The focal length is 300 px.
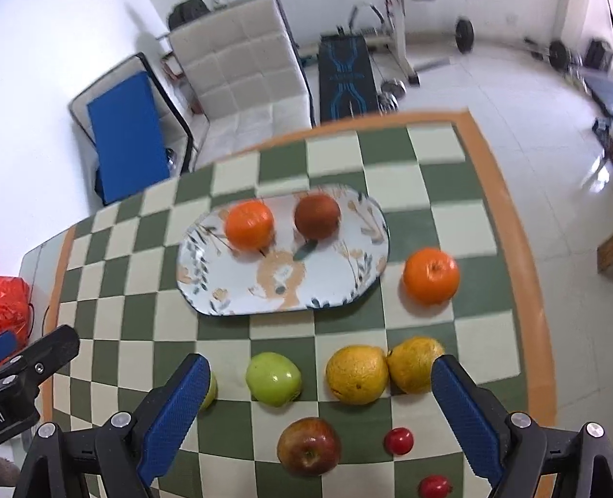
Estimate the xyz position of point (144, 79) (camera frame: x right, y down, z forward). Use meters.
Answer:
(-0.561, -0.597, 0.796)

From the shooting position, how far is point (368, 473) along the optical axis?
24.7 centimetres

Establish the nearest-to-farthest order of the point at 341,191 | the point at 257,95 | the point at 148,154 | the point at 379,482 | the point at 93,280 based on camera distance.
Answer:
the point at 379,482 → the point at 341,191 → the point at 93,280 → the point at 148,154 → the point at 257,95

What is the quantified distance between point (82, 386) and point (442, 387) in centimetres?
56.9

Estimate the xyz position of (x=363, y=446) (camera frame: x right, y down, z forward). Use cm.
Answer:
(5.9, 21.0, 26.3)

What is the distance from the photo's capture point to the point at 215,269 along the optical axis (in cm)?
38.9

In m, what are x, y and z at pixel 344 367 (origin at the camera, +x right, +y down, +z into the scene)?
(0.035, 0.110, 0.258)

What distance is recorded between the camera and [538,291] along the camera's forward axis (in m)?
0.277

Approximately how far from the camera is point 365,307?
12.96 inches

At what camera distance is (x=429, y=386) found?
242 mm

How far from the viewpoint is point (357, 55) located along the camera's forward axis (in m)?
1.427

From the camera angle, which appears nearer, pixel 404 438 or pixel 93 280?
pixel 404 438

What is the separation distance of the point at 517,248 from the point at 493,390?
178mm

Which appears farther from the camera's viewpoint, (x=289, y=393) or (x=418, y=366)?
(x=289, y=393)

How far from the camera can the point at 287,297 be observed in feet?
1.130

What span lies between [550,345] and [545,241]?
1028 mm

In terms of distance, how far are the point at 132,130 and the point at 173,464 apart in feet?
3.333

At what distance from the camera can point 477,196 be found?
13.86 inches

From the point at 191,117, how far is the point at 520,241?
6.616 ft

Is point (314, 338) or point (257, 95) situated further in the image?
point (257, 95)

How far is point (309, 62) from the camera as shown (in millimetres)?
1793

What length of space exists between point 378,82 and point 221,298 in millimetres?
1733

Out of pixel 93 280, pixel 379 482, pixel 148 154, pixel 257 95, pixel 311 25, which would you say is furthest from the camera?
pixel 311 25
